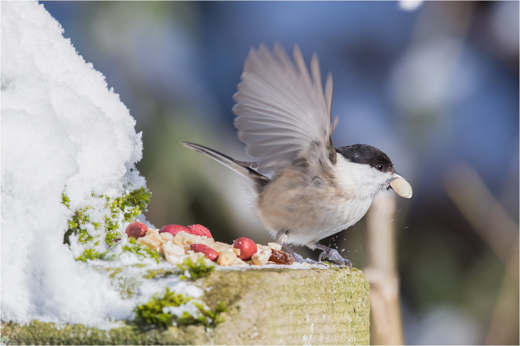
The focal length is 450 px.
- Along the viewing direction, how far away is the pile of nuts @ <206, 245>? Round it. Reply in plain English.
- The estimated depth of the pile of nuts @ <206, 245> from the camera is 24 cm.
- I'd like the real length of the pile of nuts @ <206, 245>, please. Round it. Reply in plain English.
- At full length, the pile of nuts @ <206, 245> measures close to 9 cm.
